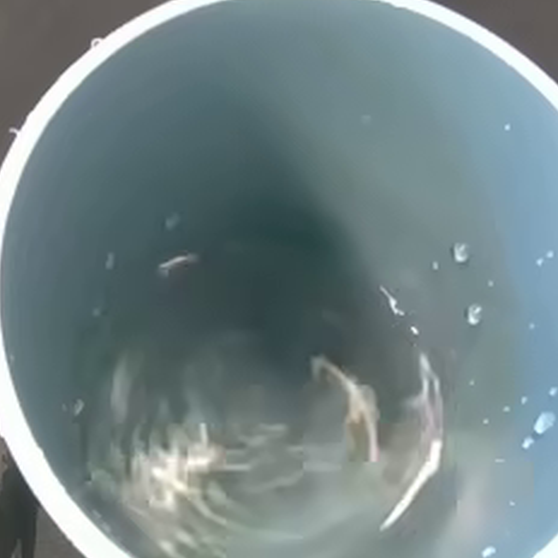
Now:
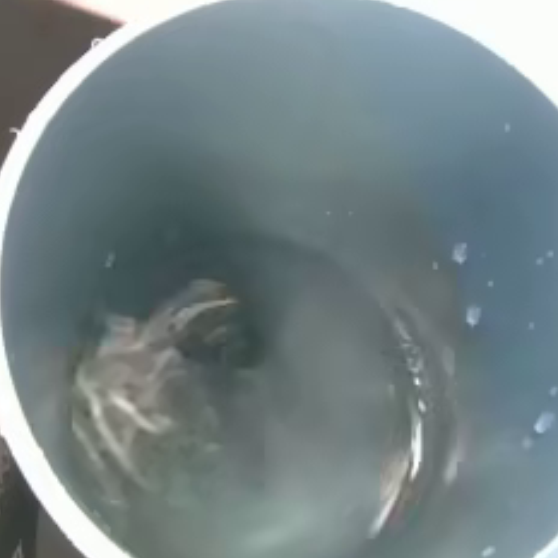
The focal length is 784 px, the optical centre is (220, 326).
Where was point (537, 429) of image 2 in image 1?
on the gripper
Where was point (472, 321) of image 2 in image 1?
moved
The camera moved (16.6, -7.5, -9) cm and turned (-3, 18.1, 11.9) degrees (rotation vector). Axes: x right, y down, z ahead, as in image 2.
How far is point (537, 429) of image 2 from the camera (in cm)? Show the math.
Same point in image 1: it moves with the camera, so can't triangulate
Depth ≈ 10.1 cm
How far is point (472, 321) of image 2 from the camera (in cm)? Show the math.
Same point in image 1: it moved, so can't triangulate
Depth ≈ 12.1 cm
